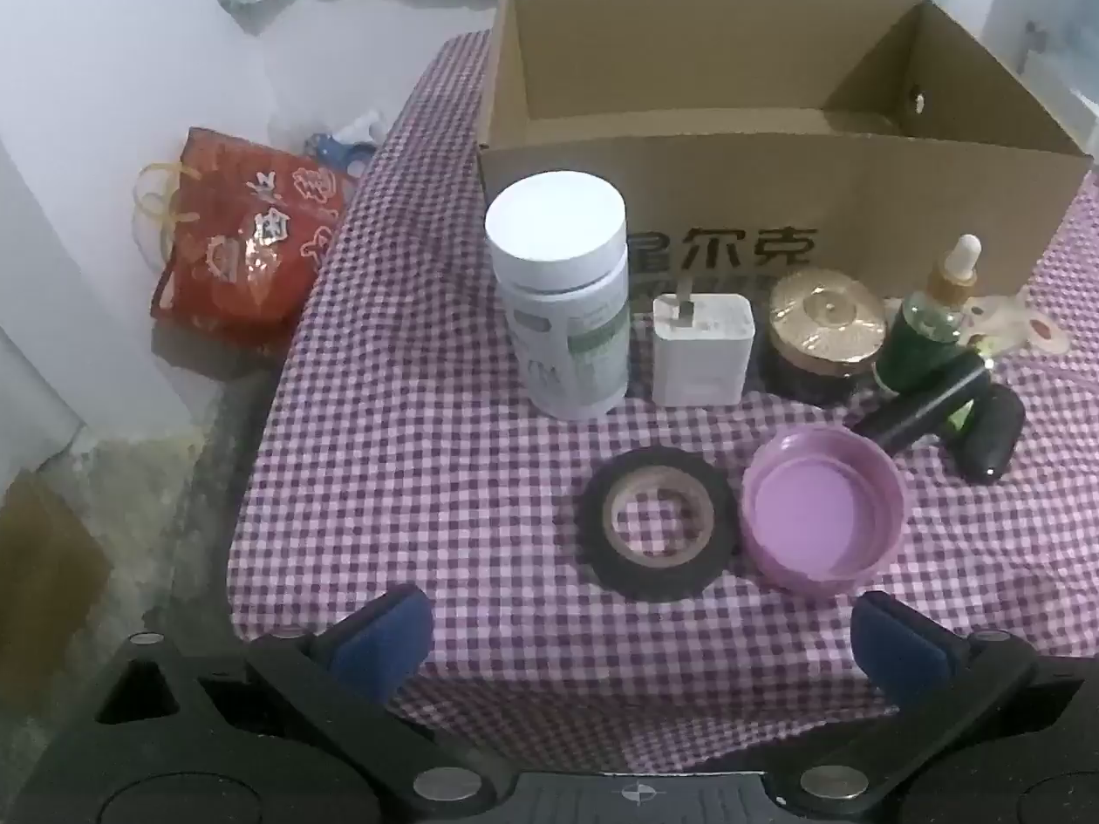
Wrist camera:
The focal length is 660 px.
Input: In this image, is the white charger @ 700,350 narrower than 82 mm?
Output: Yep.
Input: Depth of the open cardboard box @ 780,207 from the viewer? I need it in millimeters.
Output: 280 mm.
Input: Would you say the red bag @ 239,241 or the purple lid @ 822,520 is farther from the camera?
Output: The red bag.
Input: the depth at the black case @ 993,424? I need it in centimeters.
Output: 28.6 cm.
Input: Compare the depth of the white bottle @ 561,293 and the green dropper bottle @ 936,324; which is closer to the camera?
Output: The white bottle.
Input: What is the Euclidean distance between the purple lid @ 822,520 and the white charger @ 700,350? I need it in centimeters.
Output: 8.9 cm.
